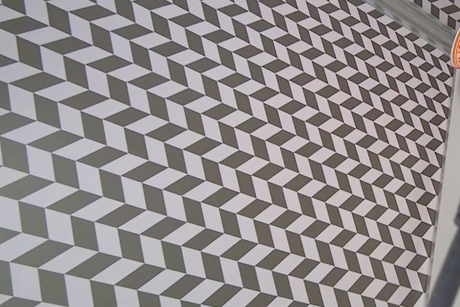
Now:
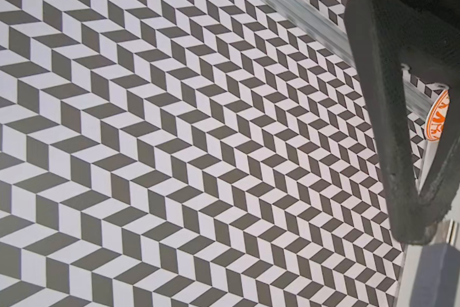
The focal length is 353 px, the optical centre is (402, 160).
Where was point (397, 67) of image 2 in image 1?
moved
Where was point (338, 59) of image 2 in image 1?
out of view
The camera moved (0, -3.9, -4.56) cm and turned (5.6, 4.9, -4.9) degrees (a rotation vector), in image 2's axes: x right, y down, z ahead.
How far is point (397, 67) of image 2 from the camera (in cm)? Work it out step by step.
In image 1: it moved, so can't triangulate
Estimated depth ≈ 11.3 cm
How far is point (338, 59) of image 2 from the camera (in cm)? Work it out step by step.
In image 1: out of view, so can't triangulate
Estimated depth ≈ 66.2 cm
